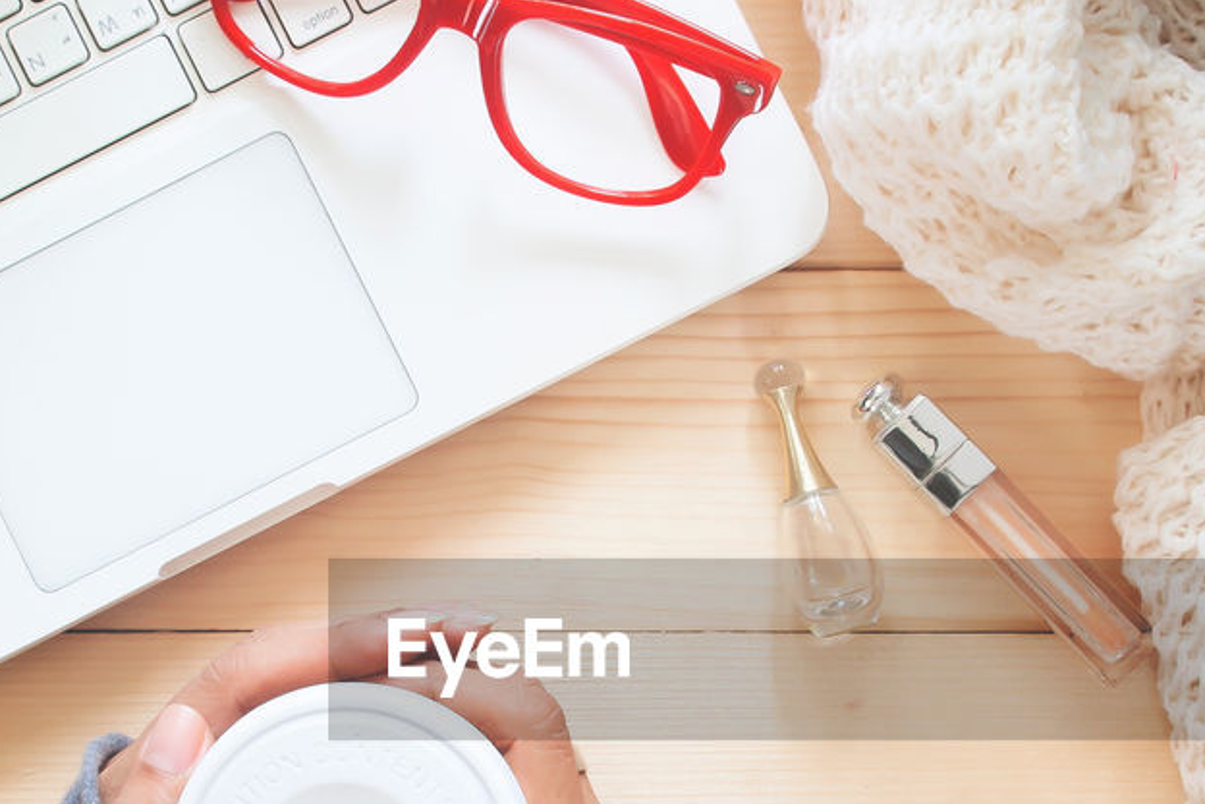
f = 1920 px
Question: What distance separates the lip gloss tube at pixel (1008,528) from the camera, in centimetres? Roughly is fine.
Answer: 49 cm

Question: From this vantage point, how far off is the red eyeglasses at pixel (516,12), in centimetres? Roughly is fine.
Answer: 46 cm

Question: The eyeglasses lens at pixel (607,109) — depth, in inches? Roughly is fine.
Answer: 19 in

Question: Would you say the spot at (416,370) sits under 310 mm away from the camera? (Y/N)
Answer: N

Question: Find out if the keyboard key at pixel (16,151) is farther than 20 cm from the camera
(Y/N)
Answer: Y

